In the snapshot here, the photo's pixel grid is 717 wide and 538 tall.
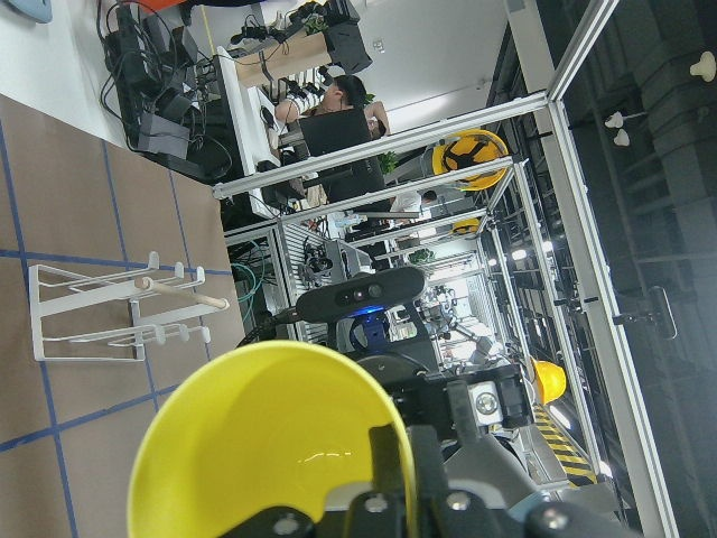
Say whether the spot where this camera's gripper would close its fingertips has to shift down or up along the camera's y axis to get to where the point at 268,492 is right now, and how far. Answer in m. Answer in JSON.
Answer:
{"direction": "down", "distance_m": 0.028}

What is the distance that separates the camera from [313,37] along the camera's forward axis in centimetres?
194.5

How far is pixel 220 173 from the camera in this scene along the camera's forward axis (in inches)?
55.09

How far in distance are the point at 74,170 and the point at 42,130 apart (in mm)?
78

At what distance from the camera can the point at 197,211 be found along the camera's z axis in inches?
50.39

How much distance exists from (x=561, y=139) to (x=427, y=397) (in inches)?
46.46

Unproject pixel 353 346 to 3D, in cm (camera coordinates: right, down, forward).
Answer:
(-0.7, 5.3, 35.1)

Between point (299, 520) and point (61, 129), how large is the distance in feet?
3.023

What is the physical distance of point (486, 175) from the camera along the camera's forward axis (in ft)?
6.292

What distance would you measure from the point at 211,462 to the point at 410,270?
193 mm

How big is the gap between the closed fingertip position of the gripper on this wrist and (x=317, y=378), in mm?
45

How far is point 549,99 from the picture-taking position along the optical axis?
3.950ft

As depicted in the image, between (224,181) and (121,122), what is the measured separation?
41.6 centimetres

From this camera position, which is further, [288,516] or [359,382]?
[359,382]

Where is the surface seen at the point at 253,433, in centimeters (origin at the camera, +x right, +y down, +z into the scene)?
(-4.2, 6.3, 19.8)

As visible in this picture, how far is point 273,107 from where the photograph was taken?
238.6 centimetres

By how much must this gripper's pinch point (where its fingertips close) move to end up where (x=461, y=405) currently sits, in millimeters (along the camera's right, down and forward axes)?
(30, 1, 64)

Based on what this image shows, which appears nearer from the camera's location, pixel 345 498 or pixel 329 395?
pixel 345 498

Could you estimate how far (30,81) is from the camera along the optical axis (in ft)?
2.948

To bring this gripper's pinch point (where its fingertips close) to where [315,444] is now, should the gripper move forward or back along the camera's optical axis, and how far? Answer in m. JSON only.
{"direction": "forward", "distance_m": 0.049}

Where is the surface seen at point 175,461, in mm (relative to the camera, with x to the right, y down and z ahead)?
(-62, 63, 170)

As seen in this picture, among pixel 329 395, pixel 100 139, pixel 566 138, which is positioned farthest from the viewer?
pixel 566 138

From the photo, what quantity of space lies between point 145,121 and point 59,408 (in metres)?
0.674

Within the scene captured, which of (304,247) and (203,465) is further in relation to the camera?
(304,247)

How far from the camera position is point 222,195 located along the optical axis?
1.377m

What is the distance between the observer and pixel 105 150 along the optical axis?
955mm

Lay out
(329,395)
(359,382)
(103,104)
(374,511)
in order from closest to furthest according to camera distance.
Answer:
(374,511) < (359,382) < (329,395) < (103,104)
